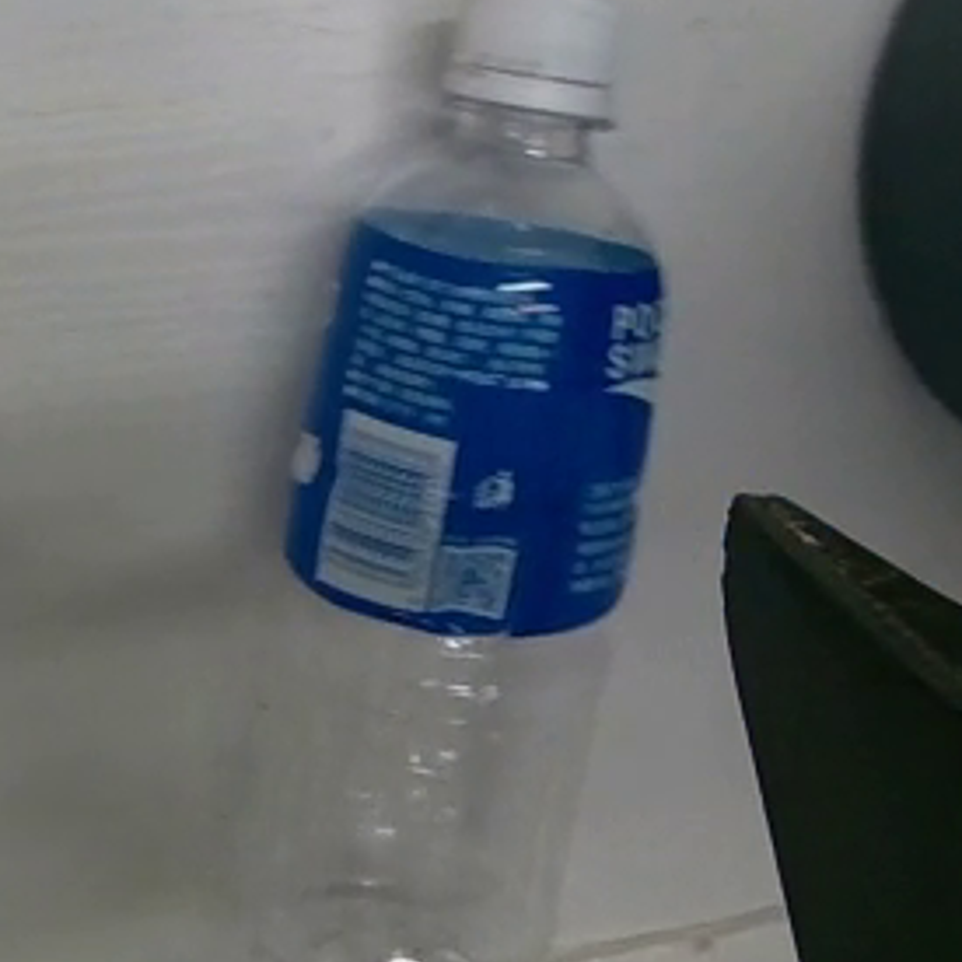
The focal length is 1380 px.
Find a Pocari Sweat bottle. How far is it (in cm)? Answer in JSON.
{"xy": [470, 453], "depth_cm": 23.5}
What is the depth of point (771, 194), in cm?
29.9
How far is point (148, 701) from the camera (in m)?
0.299
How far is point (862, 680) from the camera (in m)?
0.104
